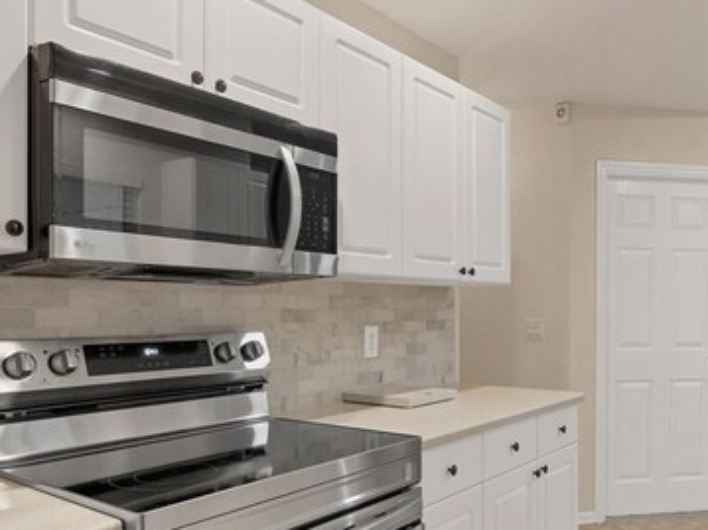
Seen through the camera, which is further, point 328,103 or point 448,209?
point 448,209

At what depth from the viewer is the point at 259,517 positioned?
4.39ft

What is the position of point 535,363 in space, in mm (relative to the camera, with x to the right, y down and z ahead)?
(1083, 587, 3957)

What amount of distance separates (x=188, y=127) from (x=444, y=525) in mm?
1256

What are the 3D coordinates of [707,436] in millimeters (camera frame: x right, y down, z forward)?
(2170, 1052, 3947)

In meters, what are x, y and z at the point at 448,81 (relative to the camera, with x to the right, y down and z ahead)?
(0.36, -0.69, 2.62)

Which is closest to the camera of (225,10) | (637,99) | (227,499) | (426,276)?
(227,499)

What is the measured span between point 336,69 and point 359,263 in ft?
1.94

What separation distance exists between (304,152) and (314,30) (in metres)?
0.42

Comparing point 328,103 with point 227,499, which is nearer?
point 227,499

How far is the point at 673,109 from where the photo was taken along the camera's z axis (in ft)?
13.1

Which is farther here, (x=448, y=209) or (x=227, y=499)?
(x=448, y=209)

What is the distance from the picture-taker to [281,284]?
2.34 metres

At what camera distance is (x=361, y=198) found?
2211 millimetres

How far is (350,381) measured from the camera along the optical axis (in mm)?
2570

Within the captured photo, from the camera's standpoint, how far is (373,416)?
217 cm

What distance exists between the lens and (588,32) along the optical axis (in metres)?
3.17

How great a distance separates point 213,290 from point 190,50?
2.30ft

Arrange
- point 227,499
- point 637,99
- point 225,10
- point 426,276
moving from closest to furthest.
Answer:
point 227,499 < point 225,10 < point 426,276 < point 637,99

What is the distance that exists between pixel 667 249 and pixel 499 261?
67.5 inches

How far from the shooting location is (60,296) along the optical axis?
176 centimetres

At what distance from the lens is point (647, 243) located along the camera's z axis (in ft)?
13.1

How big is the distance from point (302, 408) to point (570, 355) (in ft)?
6.92
